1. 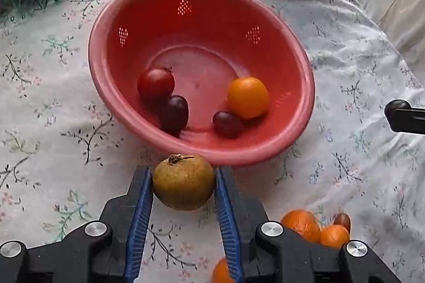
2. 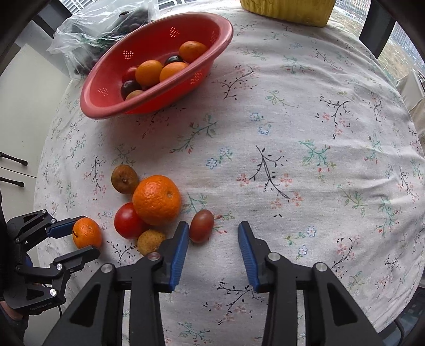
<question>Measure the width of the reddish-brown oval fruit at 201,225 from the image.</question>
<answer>1.7 centimeters.</answer>
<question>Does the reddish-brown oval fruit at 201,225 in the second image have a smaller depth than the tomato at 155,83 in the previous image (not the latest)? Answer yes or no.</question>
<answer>Yes.</answer>
